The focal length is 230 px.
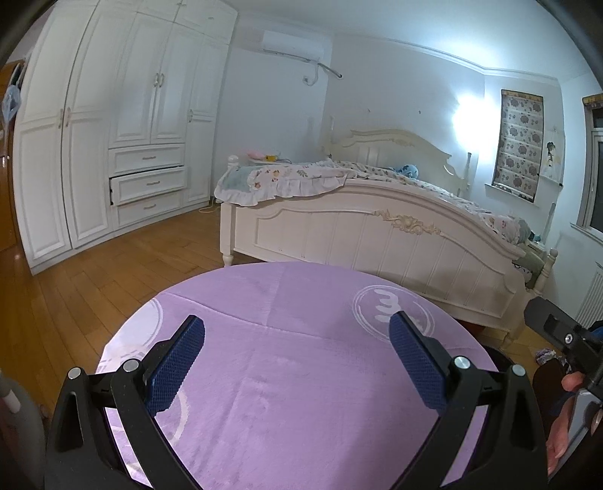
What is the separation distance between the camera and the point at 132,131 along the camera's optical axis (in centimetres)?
138.5

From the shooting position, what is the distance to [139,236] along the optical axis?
5.462ft

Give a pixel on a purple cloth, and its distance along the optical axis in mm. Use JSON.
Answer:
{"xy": [302, 377], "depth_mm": 240}

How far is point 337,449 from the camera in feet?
0.53

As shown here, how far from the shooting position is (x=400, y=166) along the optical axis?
2.59 meters

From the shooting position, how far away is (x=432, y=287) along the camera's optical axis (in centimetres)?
101.4

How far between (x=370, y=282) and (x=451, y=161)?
9.481 feet

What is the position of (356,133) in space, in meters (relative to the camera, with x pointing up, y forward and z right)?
(1.539, 2.666, 0.781)

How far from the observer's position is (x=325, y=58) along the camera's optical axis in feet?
7.71

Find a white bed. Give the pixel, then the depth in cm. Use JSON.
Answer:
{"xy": [377, 234], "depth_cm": 103.5}

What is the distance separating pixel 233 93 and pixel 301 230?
7.184 ft

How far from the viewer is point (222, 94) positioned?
7.105ft

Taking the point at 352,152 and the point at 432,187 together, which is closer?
the point at 432,187

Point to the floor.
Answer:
[94,283]

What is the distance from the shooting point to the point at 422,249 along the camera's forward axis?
38.37 inches

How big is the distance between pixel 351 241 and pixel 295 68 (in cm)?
263.8

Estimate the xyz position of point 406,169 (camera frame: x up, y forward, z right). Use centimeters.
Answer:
(96.8, 237.6, 128.8)

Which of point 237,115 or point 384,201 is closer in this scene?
point 384,201

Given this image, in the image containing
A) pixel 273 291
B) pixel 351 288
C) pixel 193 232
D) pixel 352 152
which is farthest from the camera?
pixel 352 152

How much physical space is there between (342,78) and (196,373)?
3.44 m

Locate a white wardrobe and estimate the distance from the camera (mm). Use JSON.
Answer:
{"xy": [124, 124], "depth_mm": 1286}
